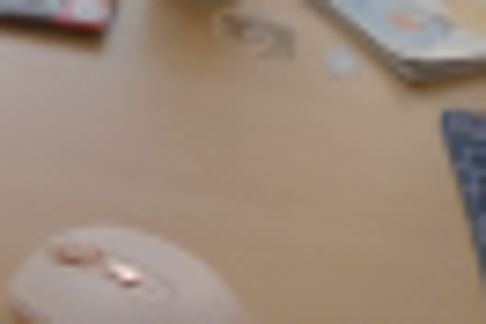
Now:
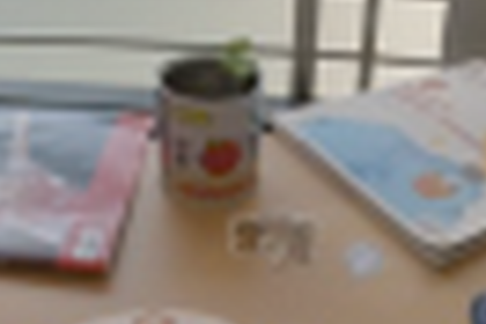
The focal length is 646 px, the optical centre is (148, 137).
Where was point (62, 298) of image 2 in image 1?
[58, 53]
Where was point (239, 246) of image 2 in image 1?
[225, 34]
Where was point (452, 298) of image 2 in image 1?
[423, 108]
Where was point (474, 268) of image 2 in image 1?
[442, 92]
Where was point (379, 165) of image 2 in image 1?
out of view
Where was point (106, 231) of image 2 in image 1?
[100, 3]
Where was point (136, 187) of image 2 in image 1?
out of view
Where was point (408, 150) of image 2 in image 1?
out of view
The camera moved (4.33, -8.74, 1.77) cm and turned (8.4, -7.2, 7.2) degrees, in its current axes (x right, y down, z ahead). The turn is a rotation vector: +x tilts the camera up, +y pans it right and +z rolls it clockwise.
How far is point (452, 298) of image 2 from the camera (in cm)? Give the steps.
Match in image 1: (423, 108)
Lens distortion: too large to triangulate
Estimated depth ≈ 35.7 cm
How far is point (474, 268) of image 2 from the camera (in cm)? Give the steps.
Match in image 1: (442, 92)
Lens distortion: too large to triangulate
Estimated depth ≈ 37.6 cm
